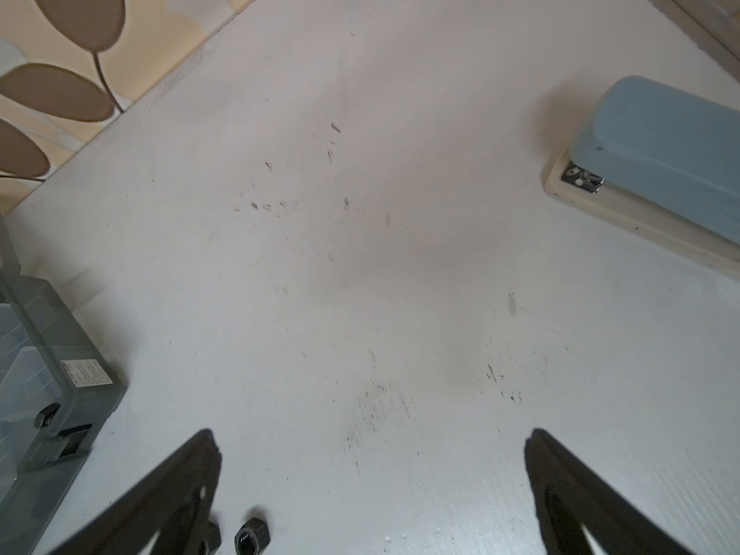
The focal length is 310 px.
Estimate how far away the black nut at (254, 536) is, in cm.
21.9
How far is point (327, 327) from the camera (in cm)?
23.8
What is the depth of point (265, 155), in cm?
29.2
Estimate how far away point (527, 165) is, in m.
0.212
